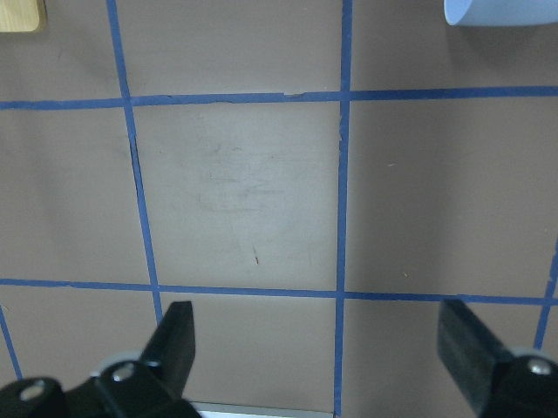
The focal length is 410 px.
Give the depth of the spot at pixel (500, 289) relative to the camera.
0.479m or so.
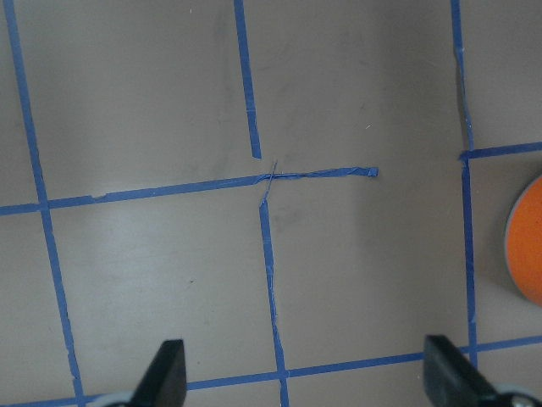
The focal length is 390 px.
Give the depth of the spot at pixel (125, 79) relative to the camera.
0.426m or so.
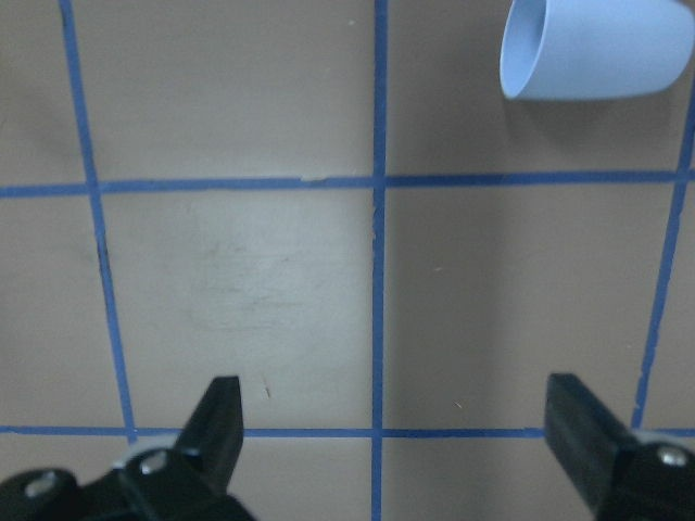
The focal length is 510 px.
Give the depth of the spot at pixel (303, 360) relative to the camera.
0.467m or so.
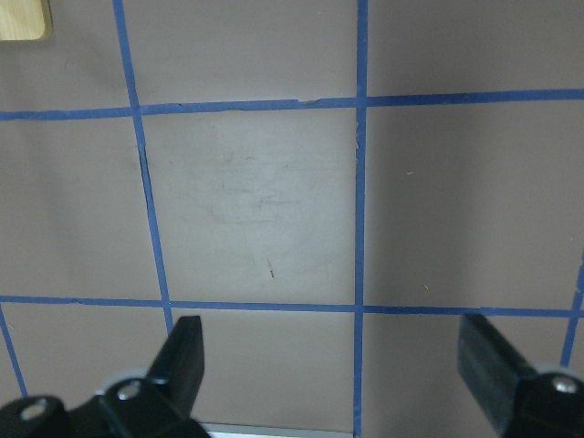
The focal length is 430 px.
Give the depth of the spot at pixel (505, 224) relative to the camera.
0.453m or so.
